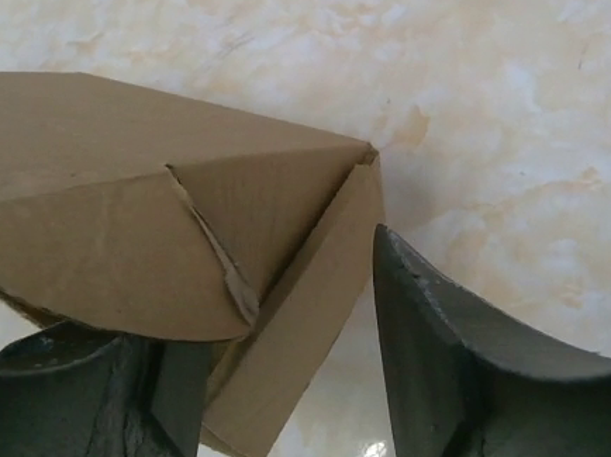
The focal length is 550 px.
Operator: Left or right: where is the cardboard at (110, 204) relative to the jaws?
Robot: Left.
